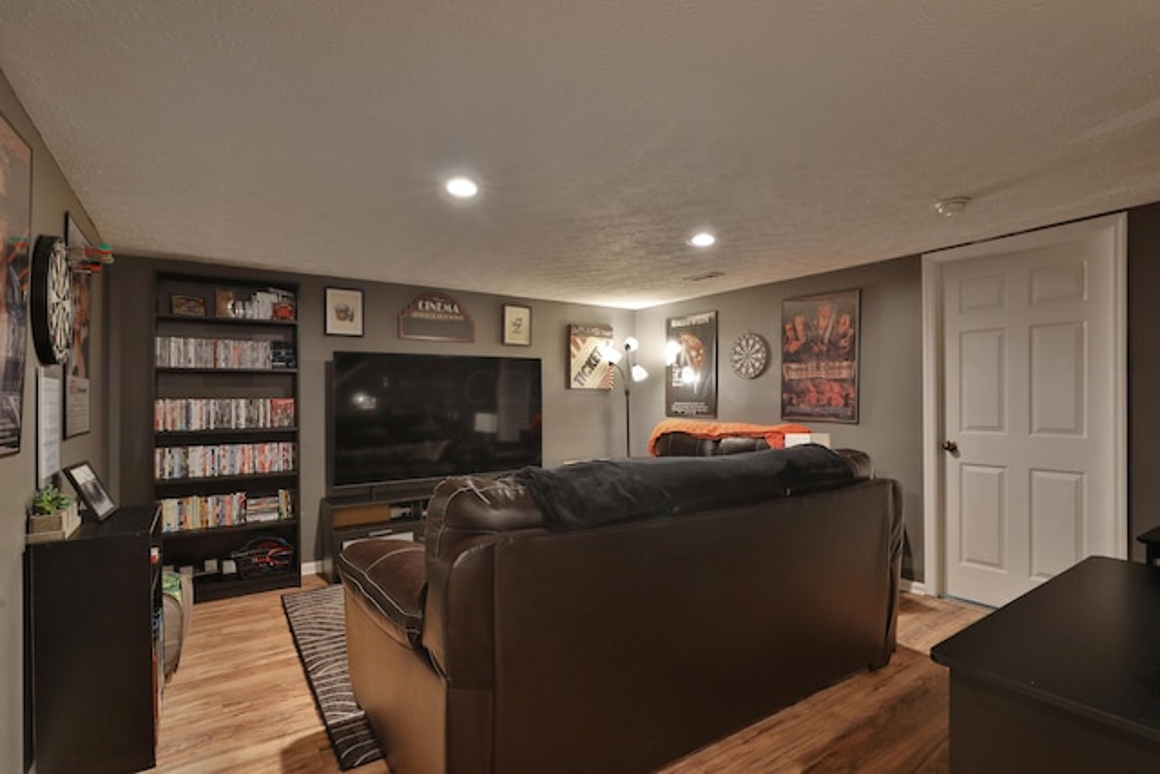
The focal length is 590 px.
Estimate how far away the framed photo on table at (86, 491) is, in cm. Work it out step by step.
Edges: (73, 464), (107, 518)
Physical span ~ 24.9 cm
Span in pixels = sqrt((107 - 73)**2 + (518 - 464)**2) = 64 px
Depth = focal length * physical span / span in pixels = 590 * 24.9 / 64 = 229.5 cm
